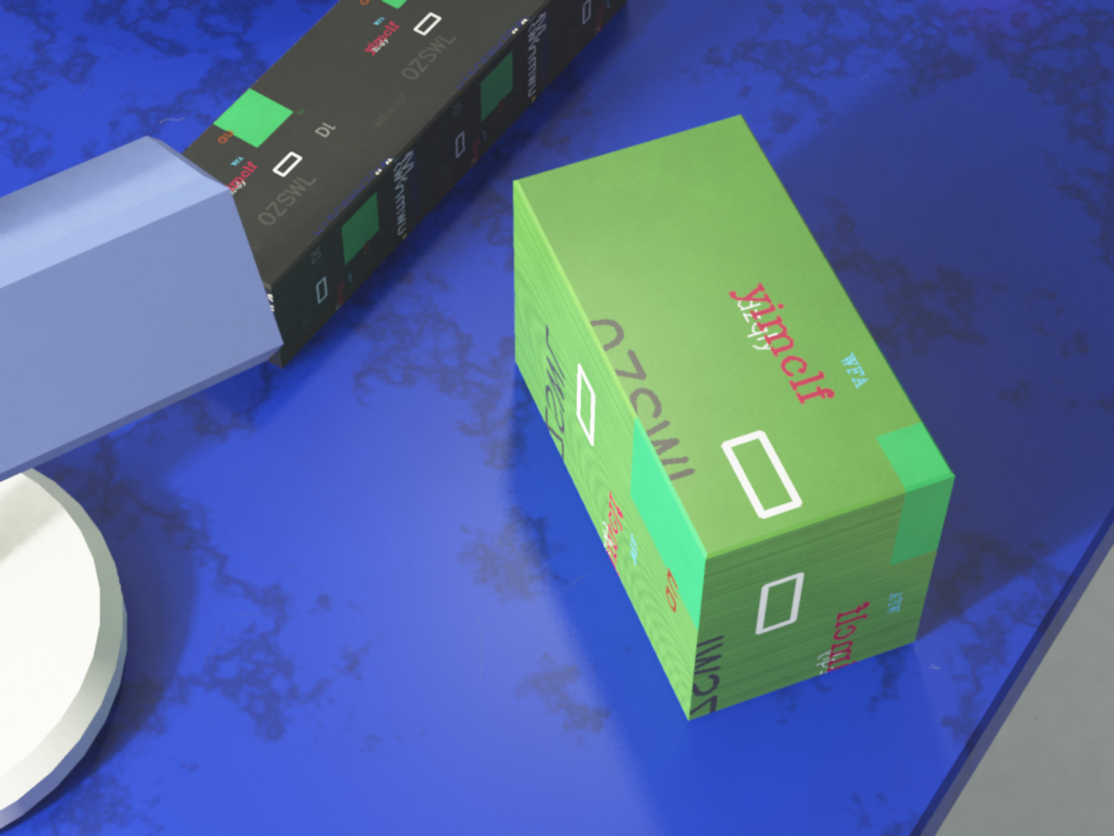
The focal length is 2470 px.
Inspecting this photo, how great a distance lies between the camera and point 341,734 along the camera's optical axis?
0.62m

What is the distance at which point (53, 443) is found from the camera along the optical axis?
0.952 feet

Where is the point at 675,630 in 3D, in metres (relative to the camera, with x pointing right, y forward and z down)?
(0.029, 0.603, 0.052)

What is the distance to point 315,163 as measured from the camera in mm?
678

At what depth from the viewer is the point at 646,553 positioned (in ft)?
1.99

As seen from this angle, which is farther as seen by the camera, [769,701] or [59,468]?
[59,468]

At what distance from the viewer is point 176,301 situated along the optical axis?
0.956 feet

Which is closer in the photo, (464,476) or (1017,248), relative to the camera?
(464,476)

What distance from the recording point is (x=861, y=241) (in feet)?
2.33

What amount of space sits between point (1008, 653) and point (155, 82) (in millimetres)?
308

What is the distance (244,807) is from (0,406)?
33.3cm

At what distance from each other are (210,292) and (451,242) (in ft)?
1.37

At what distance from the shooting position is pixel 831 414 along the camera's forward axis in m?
0.58

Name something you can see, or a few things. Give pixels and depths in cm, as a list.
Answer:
- box (724, 414): 58.0 cm

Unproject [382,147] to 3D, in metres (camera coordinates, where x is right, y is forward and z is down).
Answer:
(-0.048, 0.682, -0.075)

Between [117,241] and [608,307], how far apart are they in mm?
319

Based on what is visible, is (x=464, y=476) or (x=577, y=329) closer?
(x=577, y=329)

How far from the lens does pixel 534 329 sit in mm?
650
